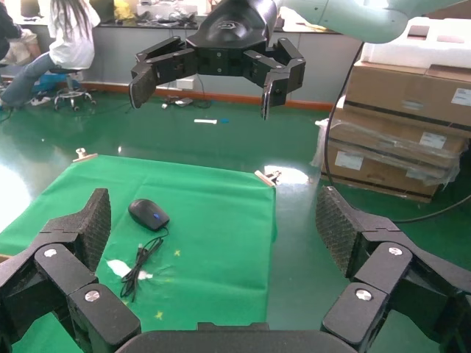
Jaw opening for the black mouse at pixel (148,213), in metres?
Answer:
roughly 0.059 metres
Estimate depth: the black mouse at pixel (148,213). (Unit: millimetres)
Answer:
Around 717 millimetres.
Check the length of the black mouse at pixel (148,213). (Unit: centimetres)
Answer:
That's around 9.3 centimetres.
